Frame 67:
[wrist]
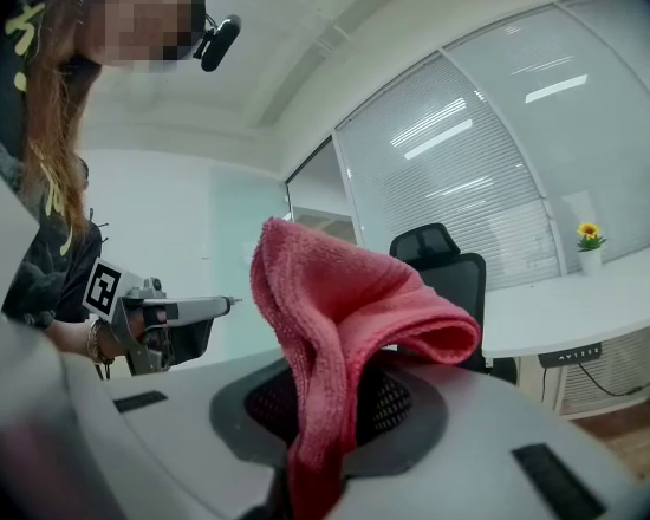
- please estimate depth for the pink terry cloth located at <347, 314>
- About 8.7 centimetres
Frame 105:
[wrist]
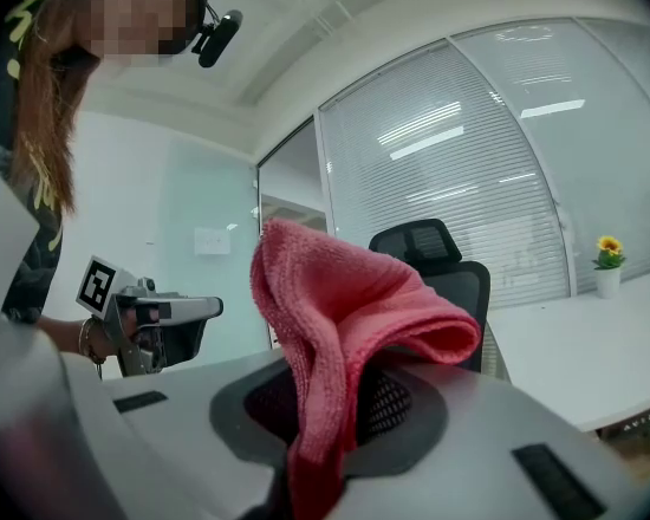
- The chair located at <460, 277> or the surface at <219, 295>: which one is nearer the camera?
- The chair located at <460, 277>
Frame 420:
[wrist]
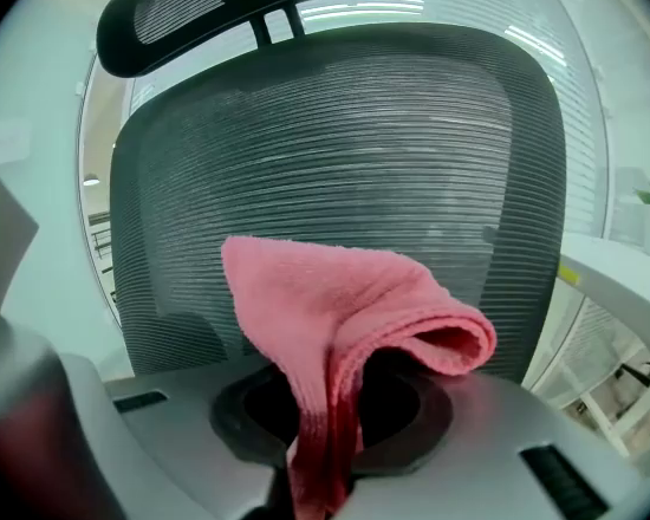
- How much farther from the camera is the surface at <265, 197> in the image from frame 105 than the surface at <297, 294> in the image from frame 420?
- 161.9 centimetres
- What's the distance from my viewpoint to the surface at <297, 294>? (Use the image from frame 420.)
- About 8.0 centimetres
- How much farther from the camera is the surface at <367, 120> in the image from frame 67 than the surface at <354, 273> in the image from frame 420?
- 108.8 centimetres
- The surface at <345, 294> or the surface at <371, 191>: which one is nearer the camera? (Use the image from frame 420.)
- The surface at <345, 294>
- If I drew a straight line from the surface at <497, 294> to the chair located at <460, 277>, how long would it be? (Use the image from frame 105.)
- About 19.6 centimetres
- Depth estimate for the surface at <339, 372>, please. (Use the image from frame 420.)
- About 6.7 centimetres
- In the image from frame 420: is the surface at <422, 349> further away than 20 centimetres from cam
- No
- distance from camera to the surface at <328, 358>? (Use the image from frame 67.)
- About 6.6 centimetres
